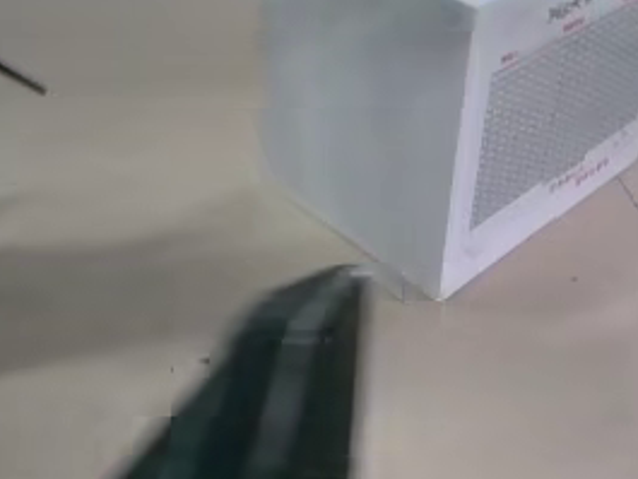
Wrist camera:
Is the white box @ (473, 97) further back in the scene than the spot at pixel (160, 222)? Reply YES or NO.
NO
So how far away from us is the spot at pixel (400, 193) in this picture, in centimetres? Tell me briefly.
The estimated depth of the spot at pixel (400, 193) from the camera is 40.2 cm.
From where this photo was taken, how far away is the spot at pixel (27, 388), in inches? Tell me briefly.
The distance between the lens and the spot at pixel (27, 388) is 15.0 in.
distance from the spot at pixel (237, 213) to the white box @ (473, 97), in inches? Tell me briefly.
The distance from the spot at pixel (237, 213) to the white box @ (473, 97) is 5.8 in.
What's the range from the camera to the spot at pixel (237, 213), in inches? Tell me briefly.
Looking through the camera, the spot at pixel (237, 213) is about 18.1 in away.
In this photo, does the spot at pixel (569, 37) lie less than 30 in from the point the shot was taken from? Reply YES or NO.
YES
